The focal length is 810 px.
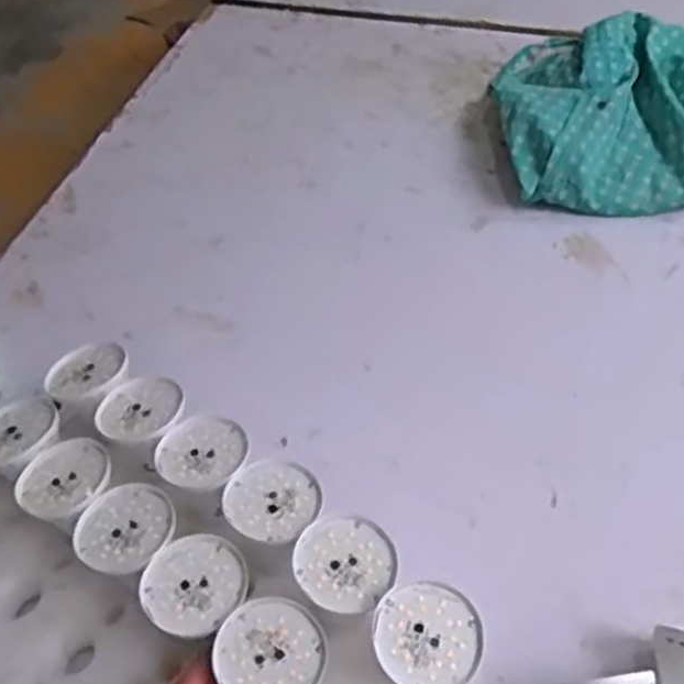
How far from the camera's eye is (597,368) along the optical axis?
2.301ft

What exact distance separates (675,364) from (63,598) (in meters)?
0.522

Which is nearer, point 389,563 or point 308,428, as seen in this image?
point 389,563

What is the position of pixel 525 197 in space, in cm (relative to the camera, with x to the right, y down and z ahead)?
(18.4, -14.6, 81.1)

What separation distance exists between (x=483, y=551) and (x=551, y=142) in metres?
0.414

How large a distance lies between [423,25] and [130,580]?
0.828 m

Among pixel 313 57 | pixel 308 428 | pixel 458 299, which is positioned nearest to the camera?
pixel 308 428

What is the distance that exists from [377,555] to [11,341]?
45.3cm

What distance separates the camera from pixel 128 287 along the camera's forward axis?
2.643ft

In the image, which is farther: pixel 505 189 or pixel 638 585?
pixel 505 189

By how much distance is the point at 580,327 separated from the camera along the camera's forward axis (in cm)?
73.0

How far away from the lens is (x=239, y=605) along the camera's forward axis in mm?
502

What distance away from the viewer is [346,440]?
26.84 inches

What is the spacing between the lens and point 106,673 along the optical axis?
1.800 ft

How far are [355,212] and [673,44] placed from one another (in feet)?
1.292

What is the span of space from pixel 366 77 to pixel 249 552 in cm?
64.1

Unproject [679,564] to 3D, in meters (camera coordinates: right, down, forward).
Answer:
(0.243, 0.160, 0.589)

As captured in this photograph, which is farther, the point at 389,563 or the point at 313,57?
the point at 313,57

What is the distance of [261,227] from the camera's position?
83.9 centimetres

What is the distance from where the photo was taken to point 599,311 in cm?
73.9

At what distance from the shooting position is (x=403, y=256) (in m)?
0.803

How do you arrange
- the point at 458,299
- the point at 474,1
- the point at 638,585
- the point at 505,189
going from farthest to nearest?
the point at 474,1 → the point at 505,189 → the point at 458,299 → the point at 638,585

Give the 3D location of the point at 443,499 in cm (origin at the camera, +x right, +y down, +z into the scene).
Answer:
(7.9, 12.2, 63.7)
